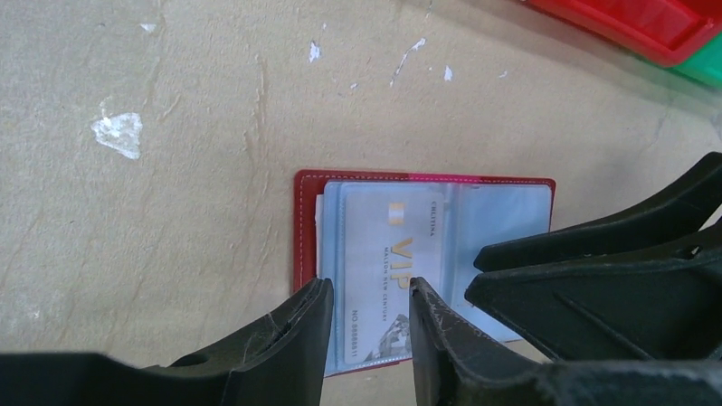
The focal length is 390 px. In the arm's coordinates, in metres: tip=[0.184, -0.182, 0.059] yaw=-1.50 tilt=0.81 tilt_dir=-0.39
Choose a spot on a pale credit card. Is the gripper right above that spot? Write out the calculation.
Pale credit card: at (393, 219)
Spot straight below the gripper: (336, 264)
Gap right in the picture ≈ 0.029 m
Gap up in the picture ≈ 0.020 m
Picture right, in the arm's axes = (cos(yaw), sin(yaw)) = (cos(-1.50), sin(-1.50)) = (0.071, -0.997)
Picture up, in the arm's axes = (-sin(yaw), cos(yaw)) = (0.997, 0.071)
Move = gap right × picture right + gap up × picture up = 0.029 × (0.071, -0.997) + 0.020 × (0.997, 0.071) = (0.022, -0.027) m
Target = tip + move = (0.184, -0.182) + (0.022, -0.027) = (0.206, -0.209) m
Distance to move = √(0.022² + (-0.027)²) = 0.035 m
Lined up (within 0.02 m)? 0.035 ≥ 0.02, so no
